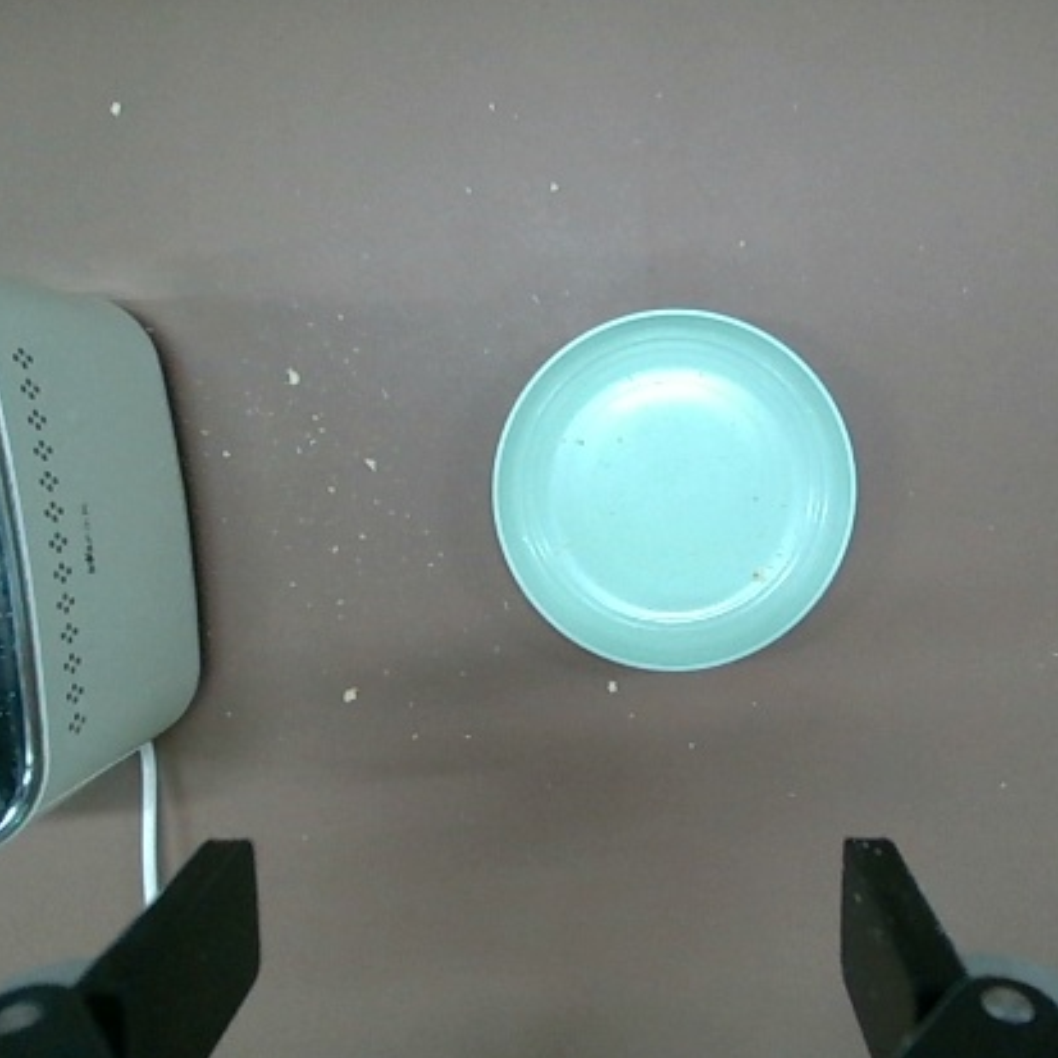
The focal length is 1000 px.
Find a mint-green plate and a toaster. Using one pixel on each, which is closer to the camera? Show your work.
Mint-green plate: pixel (672, 467), depth ≈ 55.9 cm
Toaster: pixel (24, 398), depth ≈ 40.9 cm
Comparison: 40.9 < 55.9
Closer: toaster
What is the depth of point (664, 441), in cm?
55.8
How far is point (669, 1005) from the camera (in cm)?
58.7
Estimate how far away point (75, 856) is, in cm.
57.8
